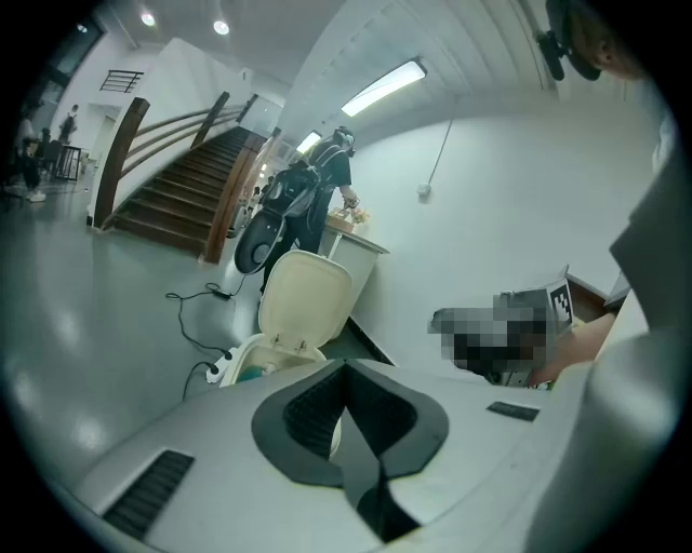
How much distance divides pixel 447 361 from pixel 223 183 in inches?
136.27

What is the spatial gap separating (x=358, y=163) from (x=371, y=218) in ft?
4.019

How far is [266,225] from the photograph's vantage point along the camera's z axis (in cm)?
102.5

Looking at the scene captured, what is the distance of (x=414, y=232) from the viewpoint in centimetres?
120.6

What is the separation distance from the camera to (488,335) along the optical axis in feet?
0.432

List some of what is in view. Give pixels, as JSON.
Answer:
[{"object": "staircase", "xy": [173, 199]}]

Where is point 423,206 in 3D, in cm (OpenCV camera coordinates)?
(61.4, -56.1, 118.3)

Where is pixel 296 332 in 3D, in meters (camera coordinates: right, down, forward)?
(-0.128, 0.143, 0.396)

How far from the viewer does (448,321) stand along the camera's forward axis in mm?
160

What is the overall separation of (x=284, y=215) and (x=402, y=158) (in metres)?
1.412

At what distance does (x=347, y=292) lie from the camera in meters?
0.390

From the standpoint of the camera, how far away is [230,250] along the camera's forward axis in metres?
1.983

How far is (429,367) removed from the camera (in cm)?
87.7

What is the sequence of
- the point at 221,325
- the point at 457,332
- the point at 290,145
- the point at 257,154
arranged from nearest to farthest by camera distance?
the point at 457,332
the point at 221,325
the point at 257,154
the point at 290,145

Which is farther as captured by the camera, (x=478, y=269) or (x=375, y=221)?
(x=375, y=221)

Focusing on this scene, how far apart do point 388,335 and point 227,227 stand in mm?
1777

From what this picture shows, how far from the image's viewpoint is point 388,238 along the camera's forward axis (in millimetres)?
1406

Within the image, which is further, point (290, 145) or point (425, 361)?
point (290, 145)
